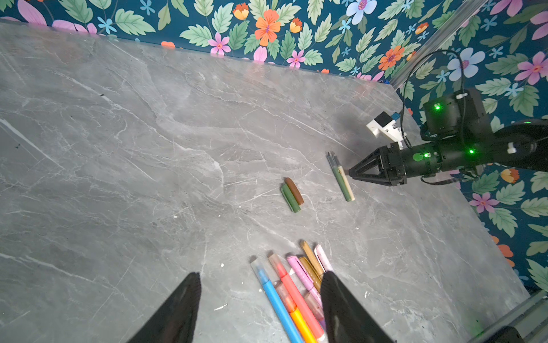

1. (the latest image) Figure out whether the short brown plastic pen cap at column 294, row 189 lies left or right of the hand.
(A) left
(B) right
B
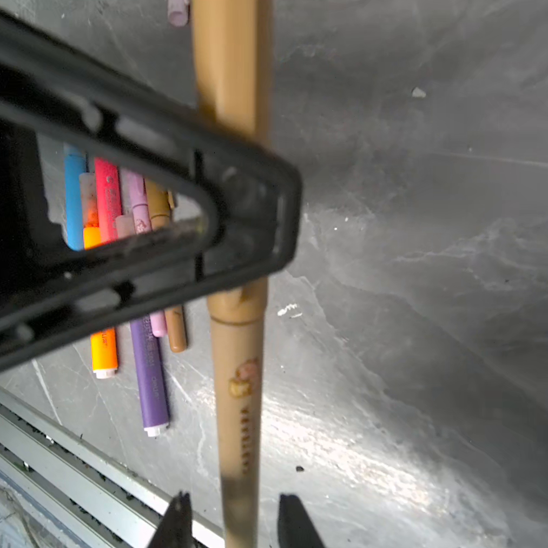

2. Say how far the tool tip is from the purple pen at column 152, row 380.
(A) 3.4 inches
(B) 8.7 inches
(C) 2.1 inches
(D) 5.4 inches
D
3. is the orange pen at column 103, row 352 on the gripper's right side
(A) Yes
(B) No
B
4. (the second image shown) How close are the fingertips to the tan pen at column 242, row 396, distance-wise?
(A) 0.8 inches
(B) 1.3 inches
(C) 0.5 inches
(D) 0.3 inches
B
